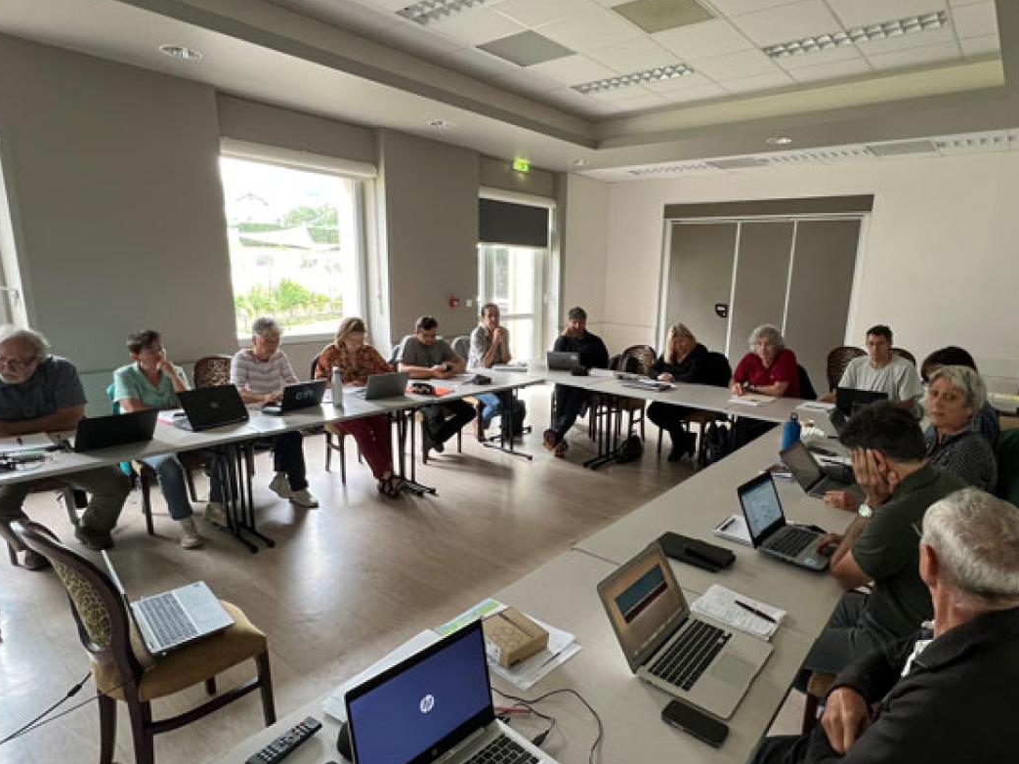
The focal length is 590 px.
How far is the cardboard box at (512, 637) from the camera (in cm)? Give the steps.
Opposite edges: (484, 637), (549, 637)
Actual span across the line of sight ≈ 16.2 cm
Span in the image = 549 − 484 = 65 px
Depth = focal length × actual span / span in the image = 590 × 16.2 / 65 = 147.0 cm
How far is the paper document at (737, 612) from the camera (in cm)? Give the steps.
Opposite edges: (697, 597), (779, 629)
Actual span across the line of sight ≈ 25.6 cm
Span in the image = √((779 − 697)² + (629 − 597)²) = 88 px
Depth = focal length × actual span / span in the image = 590 × 25.6 / 88 = 171.6 cm
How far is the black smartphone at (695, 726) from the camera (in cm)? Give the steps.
Opposite edges: (664, 706), (727, 739)
Actual span across the line of sight ≈ 15.4 cm
Span in the image = √((727 − 664)² + (739 − 706)²) = 71 px
Depth = focal length × actual span / span in the image = 590 × 15.4 / 71 = 128.0 cm
